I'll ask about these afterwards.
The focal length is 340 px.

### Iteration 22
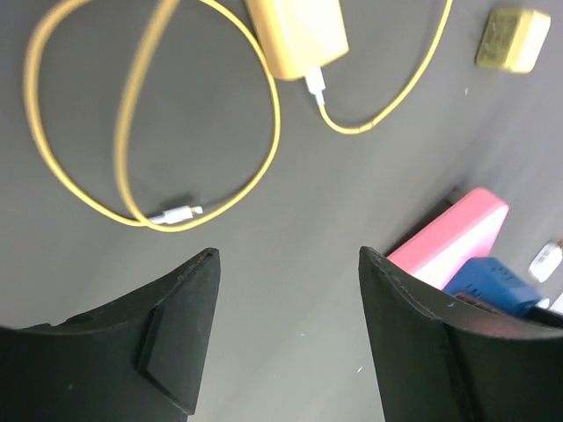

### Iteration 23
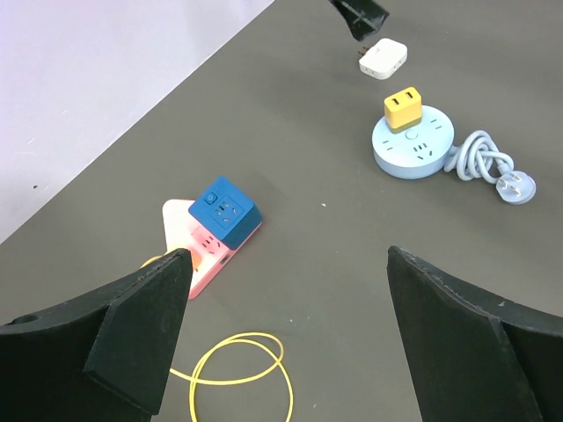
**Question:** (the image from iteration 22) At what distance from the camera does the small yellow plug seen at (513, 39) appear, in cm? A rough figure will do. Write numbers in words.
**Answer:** Twenty-five centimetres

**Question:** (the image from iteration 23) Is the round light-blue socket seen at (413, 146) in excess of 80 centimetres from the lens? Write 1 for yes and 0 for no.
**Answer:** 0

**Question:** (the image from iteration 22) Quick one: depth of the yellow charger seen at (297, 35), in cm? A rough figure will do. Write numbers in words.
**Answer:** Seventeen centimetres

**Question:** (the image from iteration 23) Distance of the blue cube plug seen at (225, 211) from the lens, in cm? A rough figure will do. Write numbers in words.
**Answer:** Forty centimetres

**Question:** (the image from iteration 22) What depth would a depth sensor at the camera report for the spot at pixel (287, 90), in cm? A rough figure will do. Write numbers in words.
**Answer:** Twenty centimetres

